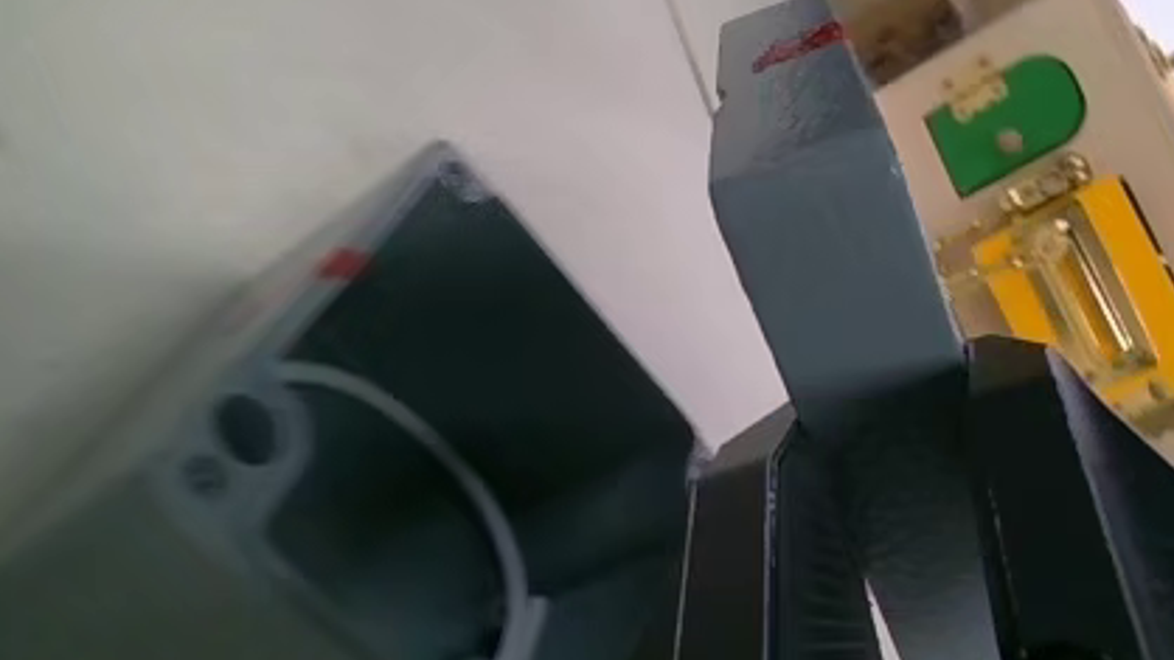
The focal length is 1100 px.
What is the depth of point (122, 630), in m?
0.10
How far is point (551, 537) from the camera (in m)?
0.17
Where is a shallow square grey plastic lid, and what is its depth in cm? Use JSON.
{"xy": [824, 217], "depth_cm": 8.3}
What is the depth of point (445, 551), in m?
0.17
